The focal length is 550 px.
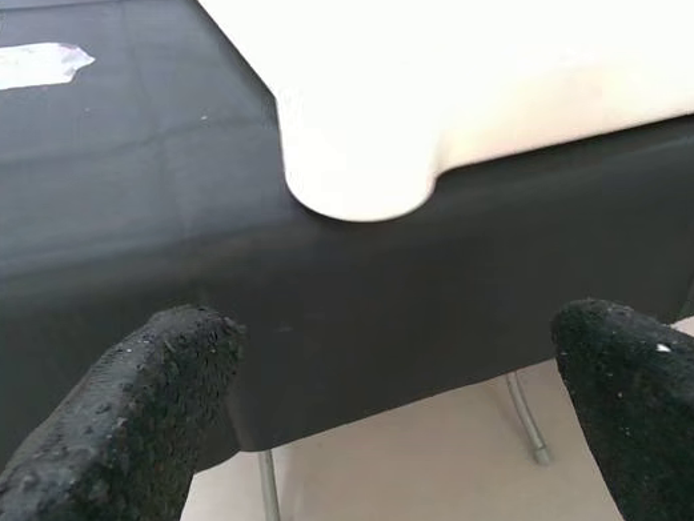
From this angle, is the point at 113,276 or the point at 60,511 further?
the point at 113,276

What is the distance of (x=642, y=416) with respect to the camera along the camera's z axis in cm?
7.2

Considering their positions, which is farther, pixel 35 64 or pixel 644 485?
pixel 35 64

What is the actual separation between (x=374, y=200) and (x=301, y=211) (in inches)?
1.09

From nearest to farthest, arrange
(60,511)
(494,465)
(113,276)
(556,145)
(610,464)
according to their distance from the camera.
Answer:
(60,511), (610,464), (113,276), (556,145), (494,465)

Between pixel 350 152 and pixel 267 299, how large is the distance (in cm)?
6.3

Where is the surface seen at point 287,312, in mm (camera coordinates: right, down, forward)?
(-23, 21, 210)

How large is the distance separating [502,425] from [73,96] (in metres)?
0.871

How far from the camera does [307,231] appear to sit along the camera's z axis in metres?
0.200

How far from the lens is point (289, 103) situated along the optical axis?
20.6cm

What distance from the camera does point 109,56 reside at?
298 mm

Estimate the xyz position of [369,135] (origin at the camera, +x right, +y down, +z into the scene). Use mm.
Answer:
(8, -45, 194)

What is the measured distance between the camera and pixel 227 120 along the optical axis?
0.814 feet

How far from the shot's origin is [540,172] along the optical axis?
22.3cm

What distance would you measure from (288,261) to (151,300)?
5.0cm

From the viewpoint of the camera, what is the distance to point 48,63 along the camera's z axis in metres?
0.288

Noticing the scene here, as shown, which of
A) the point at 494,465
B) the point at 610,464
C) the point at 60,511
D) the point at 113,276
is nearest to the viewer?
the point at 60,511

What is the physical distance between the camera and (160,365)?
2.86 inches

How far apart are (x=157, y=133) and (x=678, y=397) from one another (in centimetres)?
22.6

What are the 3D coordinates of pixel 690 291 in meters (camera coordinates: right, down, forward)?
(0.189, 0.017, 0.292)

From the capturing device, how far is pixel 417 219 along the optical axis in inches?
8.19

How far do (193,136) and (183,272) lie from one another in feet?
0.250

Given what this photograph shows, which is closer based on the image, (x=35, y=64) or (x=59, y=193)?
(x=59, y=193)
